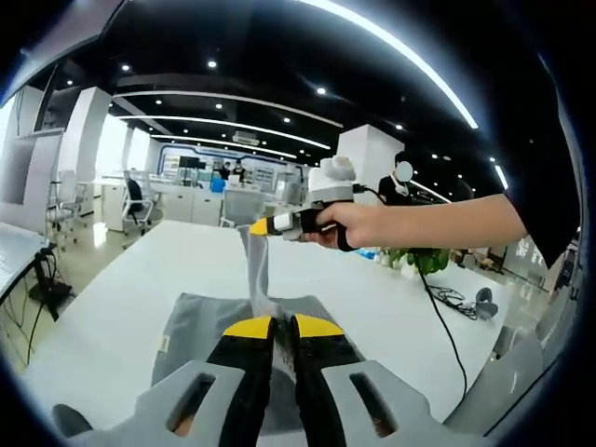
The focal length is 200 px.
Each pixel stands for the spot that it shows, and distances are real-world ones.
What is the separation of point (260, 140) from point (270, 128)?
0.486 meters

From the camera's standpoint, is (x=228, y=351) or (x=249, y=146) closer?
(x=228, y=351)

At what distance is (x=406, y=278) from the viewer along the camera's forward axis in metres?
0.830

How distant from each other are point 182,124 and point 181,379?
6.710m

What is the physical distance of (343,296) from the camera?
58.0cm

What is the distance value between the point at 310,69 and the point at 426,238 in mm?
3232

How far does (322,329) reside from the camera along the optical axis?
0.092 metres

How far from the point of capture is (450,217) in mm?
164

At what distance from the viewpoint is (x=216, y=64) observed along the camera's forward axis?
7.404ft

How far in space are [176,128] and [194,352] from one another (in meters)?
6.752

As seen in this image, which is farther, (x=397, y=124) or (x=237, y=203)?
(x=397, y=124)

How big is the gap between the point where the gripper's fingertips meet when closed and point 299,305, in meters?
0.398

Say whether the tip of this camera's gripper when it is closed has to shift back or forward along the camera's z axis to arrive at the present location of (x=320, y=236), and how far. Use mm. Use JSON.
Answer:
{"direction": "forward", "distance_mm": 173}

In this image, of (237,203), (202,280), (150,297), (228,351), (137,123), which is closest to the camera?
(228,351)

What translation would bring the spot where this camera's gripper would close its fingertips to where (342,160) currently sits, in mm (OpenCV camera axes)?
(79, -149, 151)

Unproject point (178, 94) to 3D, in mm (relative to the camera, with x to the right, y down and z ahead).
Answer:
(-2540, -3009, 3180)

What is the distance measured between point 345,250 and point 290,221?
9.3cm

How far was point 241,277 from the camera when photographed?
58.0cm

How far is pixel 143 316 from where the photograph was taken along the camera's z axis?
288 mm

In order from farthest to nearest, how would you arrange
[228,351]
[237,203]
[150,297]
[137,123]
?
[137,123] > [237,203] > [150,297] > [228,351]

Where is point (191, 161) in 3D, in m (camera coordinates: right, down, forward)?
(-2.942, -1.952, 5.121)

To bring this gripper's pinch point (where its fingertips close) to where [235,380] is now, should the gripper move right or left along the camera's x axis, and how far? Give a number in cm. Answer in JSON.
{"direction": "left", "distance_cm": 1.7}

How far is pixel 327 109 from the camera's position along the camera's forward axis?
3.442m

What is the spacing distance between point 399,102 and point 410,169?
75.56 inches

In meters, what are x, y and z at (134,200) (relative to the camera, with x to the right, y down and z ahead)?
(-1.773, -0.303, 1.718)

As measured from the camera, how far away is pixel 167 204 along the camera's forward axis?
7.997 feet

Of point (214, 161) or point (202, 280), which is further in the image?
point (214, 161)
